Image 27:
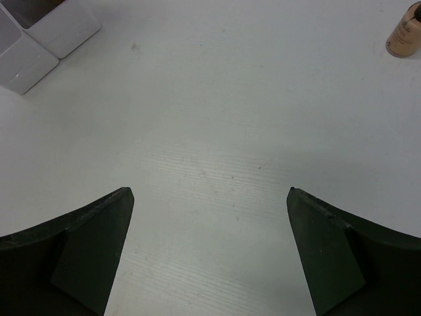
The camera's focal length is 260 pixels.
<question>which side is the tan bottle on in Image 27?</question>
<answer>Right.</answer>
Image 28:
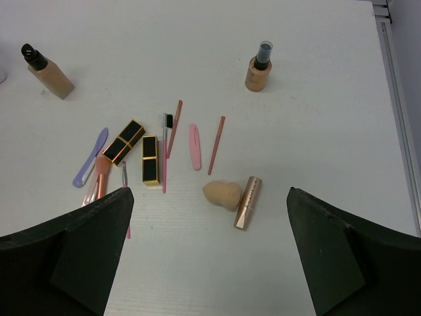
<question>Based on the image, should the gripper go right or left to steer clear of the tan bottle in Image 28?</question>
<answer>Right.</answer>
